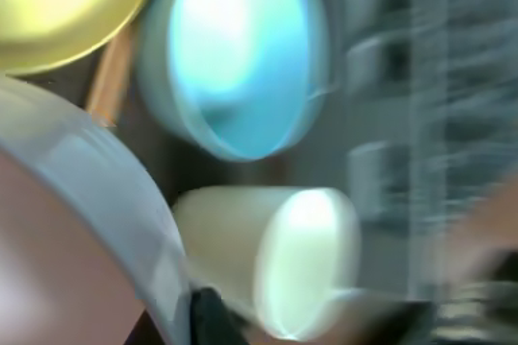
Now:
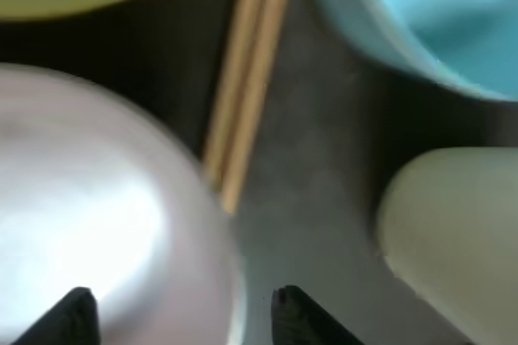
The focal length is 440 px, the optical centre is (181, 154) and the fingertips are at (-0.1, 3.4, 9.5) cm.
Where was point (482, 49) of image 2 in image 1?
[234, 128]
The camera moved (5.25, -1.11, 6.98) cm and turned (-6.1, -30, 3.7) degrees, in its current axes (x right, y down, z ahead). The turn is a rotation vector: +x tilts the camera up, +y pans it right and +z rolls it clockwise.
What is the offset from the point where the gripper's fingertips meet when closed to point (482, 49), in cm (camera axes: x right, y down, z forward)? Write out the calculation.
Match in image 1: (234, 128)
Lens distortion: too large to triangulate
Depth ≈ 14.9 cm
Right of the camera = (x - centre x) · depth / focal length = (482 - 181) · 14.9 / 440 = 10.2 cm
Down from the camera = (y - centre y) · depth / focal length = (49 - 154) · 14.9 / 440 = -3.6 cm
From the fingertips = (right, down, depth) - fingertips = (10.2, -3.6, 14.9) - (-0.1, 3.4, 9.5) = (10.3, -7.0, 5.4) cm
Between the fingers? no
